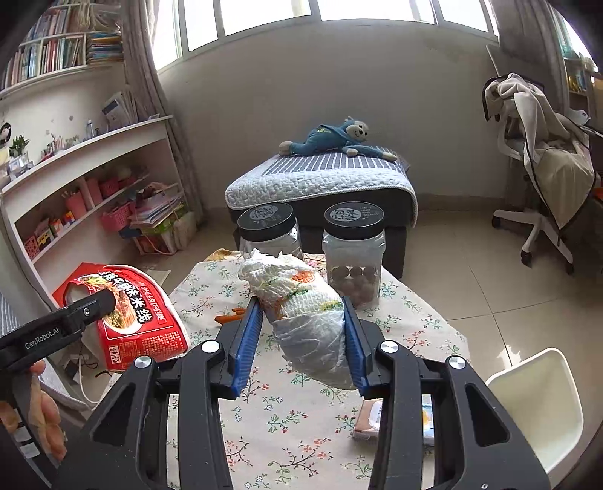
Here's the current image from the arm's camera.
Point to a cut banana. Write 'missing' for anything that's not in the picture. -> missing
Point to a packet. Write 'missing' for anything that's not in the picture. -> (371, 418)
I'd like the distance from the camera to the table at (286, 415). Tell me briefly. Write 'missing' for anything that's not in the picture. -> The depth of the table at (286, 415) is 24.5 cm.
